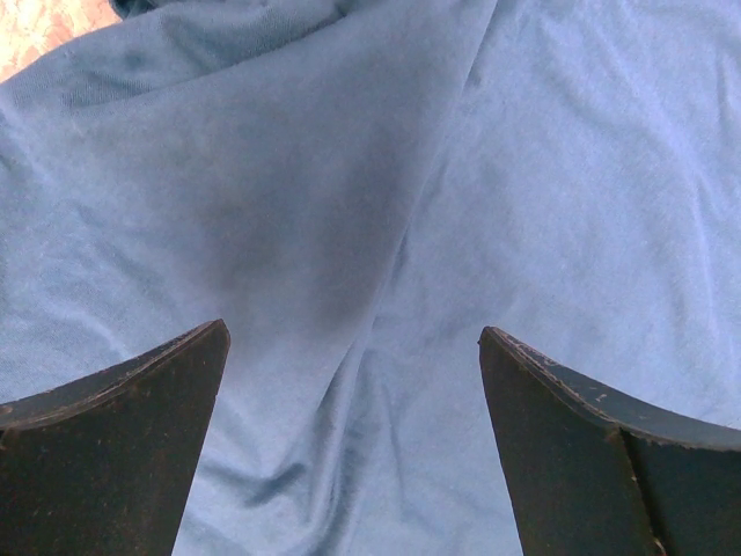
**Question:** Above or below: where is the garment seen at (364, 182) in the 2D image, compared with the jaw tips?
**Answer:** above

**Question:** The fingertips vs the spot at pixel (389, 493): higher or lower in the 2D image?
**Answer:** higher

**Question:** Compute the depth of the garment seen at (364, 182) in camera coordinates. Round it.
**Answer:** ~21 cm

